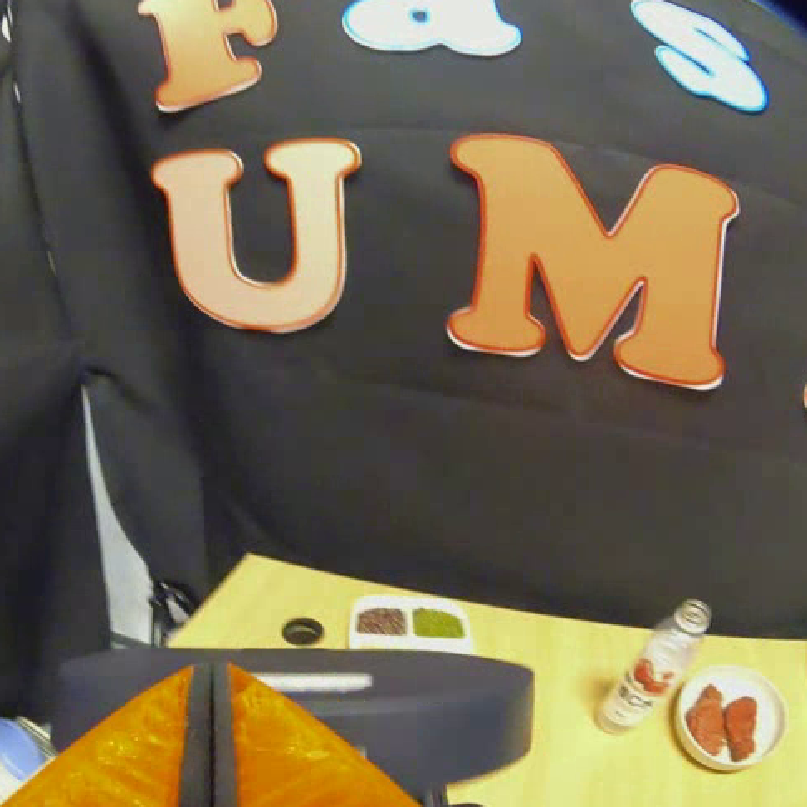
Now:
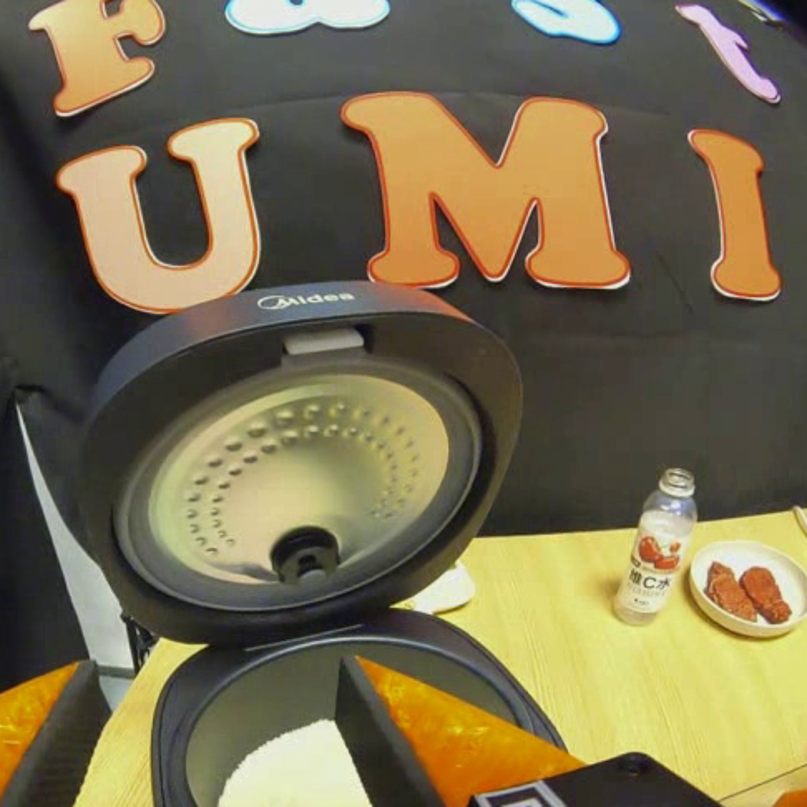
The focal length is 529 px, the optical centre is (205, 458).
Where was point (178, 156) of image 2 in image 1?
[275, 171]
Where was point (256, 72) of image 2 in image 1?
[368, 91]
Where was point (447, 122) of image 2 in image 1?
[564, 177]
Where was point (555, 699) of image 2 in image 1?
[500, 793]
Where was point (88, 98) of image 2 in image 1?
[191, 95]
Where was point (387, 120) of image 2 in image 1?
[499, 166]
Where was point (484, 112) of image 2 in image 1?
[606, 172]
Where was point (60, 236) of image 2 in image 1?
[150, 231]
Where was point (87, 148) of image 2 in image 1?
[185, 147]
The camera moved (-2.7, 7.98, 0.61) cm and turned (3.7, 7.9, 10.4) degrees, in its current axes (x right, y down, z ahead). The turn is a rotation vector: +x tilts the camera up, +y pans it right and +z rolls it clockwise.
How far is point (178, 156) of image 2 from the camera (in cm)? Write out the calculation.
Match in image 1: (275, 171)
Lens distortion: too large to triangulate
Depth ≈ 63.7 cm
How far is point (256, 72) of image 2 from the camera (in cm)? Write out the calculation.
Match in image 1: (368, 91)
Lens distortion: too large to triangulate
Depth ≈ 53.5 cm
